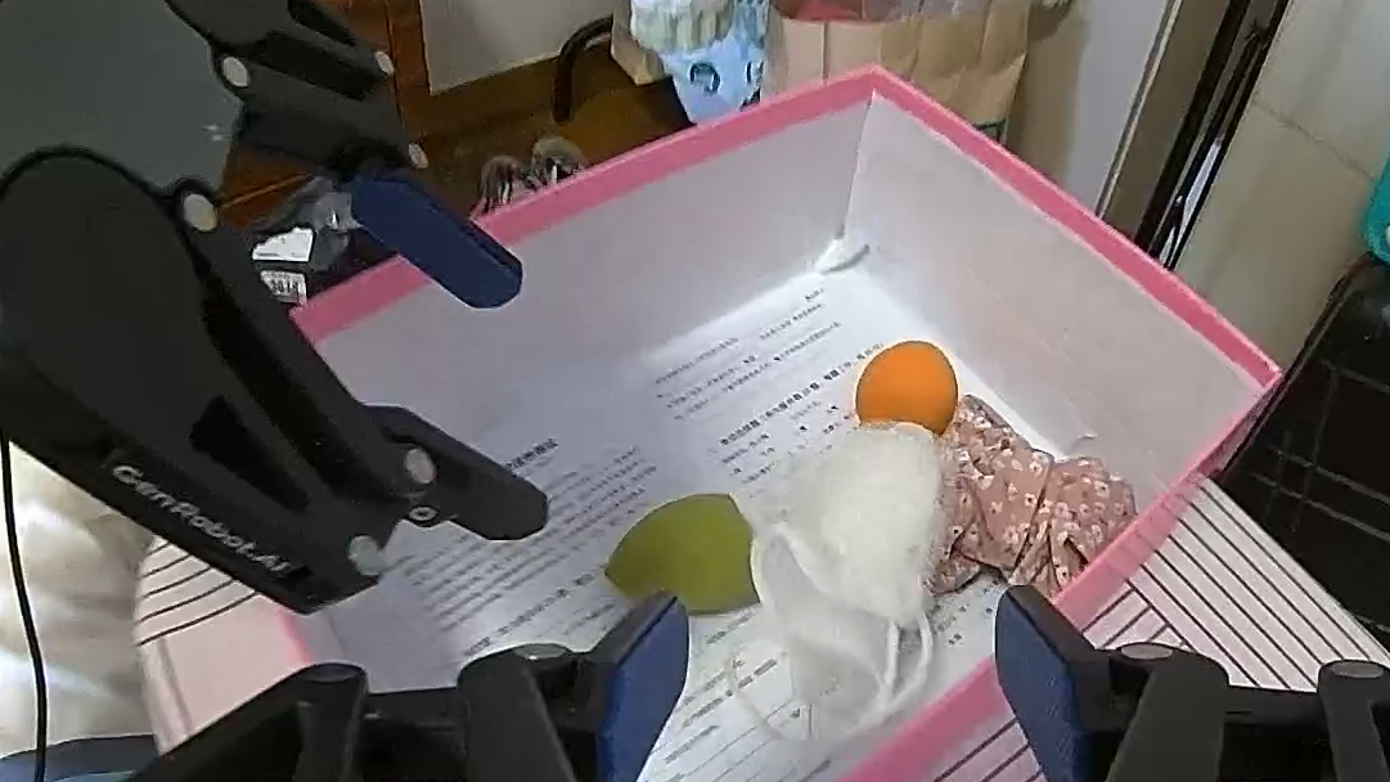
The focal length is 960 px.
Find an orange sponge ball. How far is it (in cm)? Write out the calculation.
Pixel: (911, 383)
Edges: (860, 377), (959, 392)
Span in pixels = √((959 - 860)² + (392 - 377)²) = 100 px
Real span ≈ 4.0 cm
Distance = focal length × real span / span in pixels = 960 × 4.0 / 100 = 38.4 cm
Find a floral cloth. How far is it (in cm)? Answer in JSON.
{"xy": [1033, 503], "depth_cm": 31.6}
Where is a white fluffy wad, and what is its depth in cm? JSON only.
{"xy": [866, 535], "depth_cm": 29.2}
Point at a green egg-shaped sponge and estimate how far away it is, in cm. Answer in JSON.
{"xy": [682, 554], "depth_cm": 31.9}
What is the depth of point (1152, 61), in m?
1.141
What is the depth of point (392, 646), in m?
0.301
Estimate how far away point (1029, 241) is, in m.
0.357
